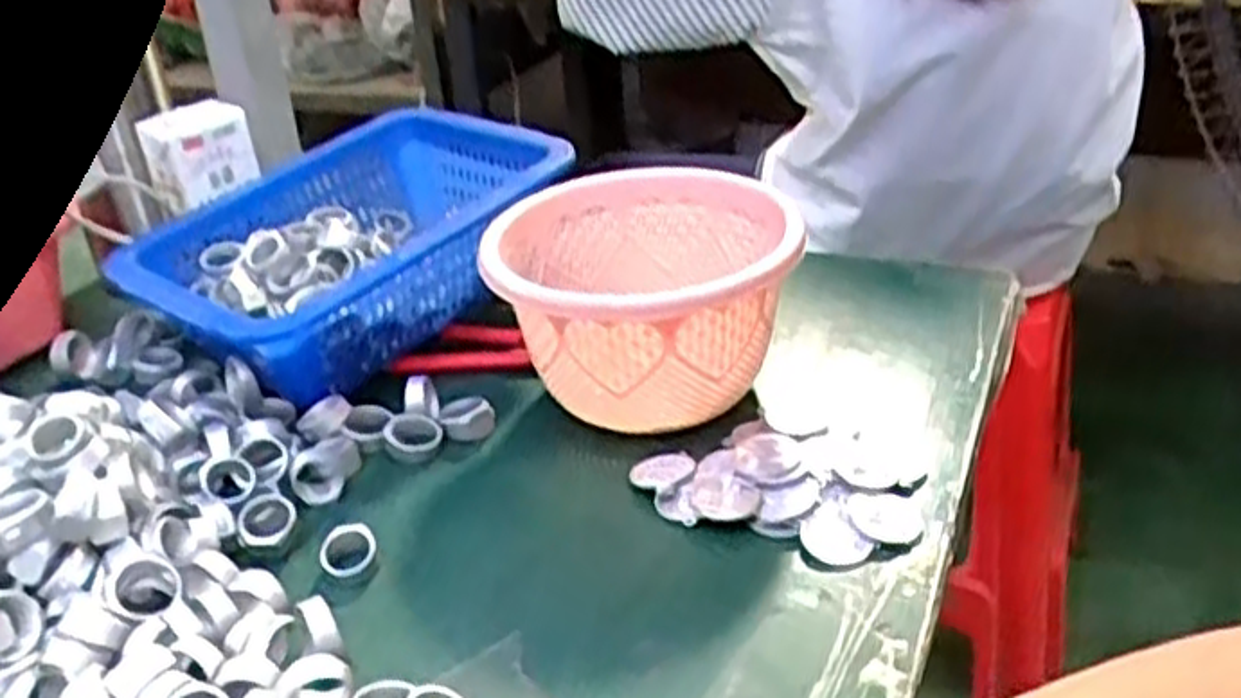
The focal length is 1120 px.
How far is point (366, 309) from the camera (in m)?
0.561
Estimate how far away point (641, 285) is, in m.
0.494
